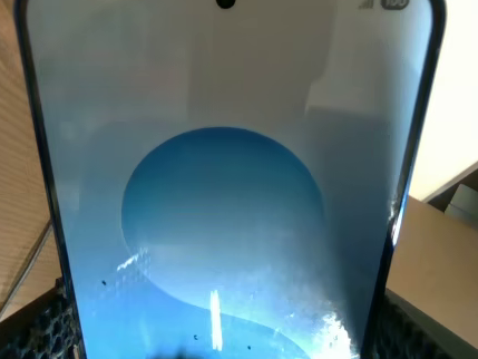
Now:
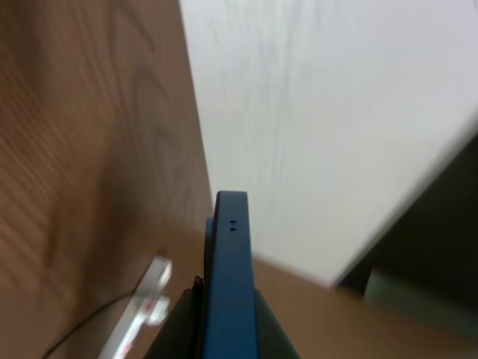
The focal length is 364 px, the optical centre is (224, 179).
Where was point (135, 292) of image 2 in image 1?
hidden
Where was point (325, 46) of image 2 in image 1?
out of view
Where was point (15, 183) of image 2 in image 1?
out of view
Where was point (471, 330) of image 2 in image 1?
out of view
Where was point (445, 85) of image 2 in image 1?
out of view
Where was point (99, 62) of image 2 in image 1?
out of view
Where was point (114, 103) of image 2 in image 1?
out of view
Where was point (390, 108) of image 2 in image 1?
out of view
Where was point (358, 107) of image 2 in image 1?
out of view
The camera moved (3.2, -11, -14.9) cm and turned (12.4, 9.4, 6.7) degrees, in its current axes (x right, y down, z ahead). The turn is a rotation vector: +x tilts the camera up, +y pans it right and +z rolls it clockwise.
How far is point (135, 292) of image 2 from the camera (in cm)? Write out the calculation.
Same point in image 1: hidden, so can't triangulate
Depth by eye ≈ 63.1 cm
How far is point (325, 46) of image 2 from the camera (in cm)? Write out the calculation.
Same point in image 1: out of view, so can't triangulate
Depth by eye ≈ 39.7 cm
